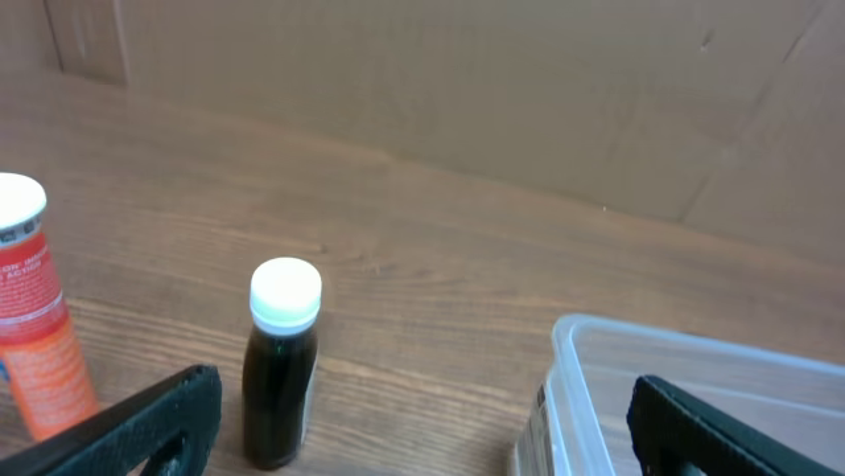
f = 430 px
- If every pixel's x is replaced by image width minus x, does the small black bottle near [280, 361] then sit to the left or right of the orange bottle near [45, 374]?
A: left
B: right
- A
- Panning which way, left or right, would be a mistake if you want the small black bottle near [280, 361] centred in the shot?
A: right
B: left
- A
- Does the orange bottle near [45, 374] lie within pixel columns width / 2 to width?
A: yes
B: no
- B
